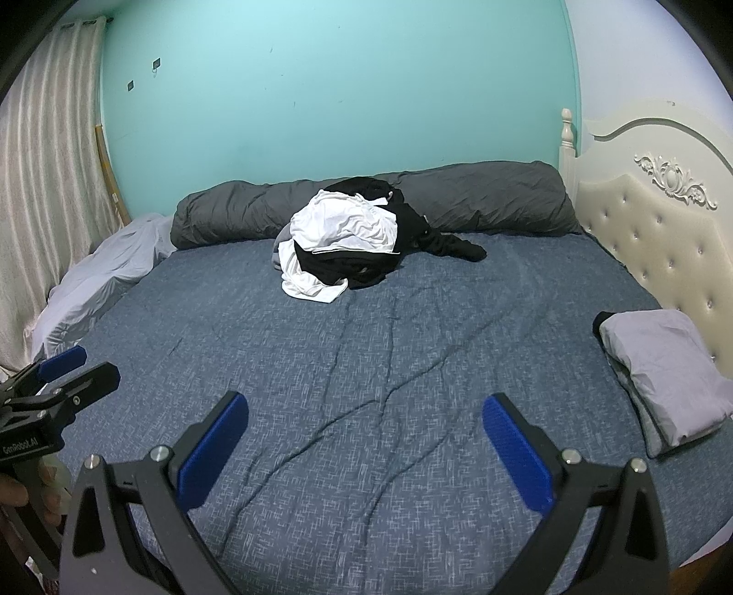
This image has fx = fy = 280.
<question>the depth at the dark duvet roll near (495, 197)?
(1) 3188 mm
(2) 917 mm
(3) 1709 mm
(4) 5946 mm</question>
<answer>2</answer>
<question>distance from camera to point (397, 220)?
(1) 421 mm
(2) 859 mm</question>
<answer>2</answer>
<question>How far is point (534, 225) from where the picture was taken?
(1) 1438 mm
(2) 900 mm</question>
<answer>2</answer>
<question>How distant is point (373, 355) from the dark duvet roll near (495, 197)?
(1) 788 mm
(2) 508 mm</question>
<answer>1</answer>
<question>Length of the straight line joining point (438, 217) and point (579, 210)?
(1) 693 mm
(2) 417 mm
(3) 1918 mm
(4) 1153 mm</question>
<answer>1</answer>
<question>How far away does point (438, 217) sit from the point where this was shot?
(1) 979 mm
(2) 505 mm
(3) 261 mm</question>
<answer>1</answer>
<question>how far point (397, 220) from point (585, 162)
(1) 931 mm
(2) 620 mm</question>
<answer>1</answer>
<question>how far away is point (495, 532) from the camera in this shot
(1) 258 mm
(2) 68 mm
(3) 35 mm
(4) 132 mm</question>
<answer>1</answer>
